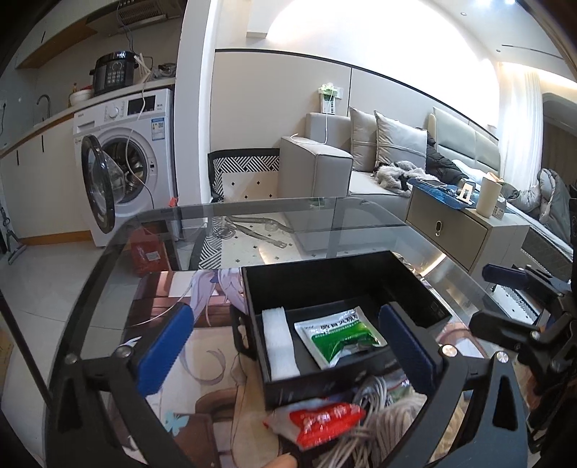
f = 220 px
Does the green-and-white sachet seen at column 341, row 337 fall at a range of less than 40cm from the camera?
Answer:
Yep
Can you measure the green-and-white sachet seen at column 341, row 337 to the white foam block seen at column 280, row 347, in centimetres?
Answer:
7.4cm
How far into the scene is the black box seen at column 415, row 284, counting from the camera, in centimetres?
Answer:
20.8cm
The white foam block seen at column 280, row 347 vs the spot at column 357, row 248, which is nearer the lens?
Answer:
The white foam block seen at column 280, row 347
